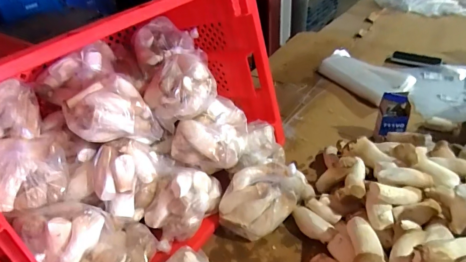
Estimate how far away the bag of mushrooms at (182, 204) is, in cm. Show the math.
Edge pixels: (220, 183), (157, 248)
Real size ≈ 17.2 cm
Size in pixels = √((220 - 157)² + (248 - 183)²) = 91 px
Focal length ≈ 340 px
Depth = focal length · real size / size in pixels = 340 · 17.2 / 91 = 64.3 cm
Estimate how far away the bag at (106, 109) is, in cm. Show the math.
Edge pixels: (62, 111), (151, 111)
Real size ≈ 16.4 cm
Size in pixels = 151 - 62 = 89 px
Depth = focal length · real size / size in pixels = 340 · 16.4 / 89 = 62.7 cm
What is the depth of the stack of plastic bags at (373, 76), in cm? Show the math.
Edge pixels: (325, 58), (410, 91)
Real size ≈ 30.2 cm
Size in pixels = √((410 - 325)² + (91 - 58)²) = 91 px
Depth = focal length · real size / size in pixels = 340 · 30.2 / 91 = 112.8 cm
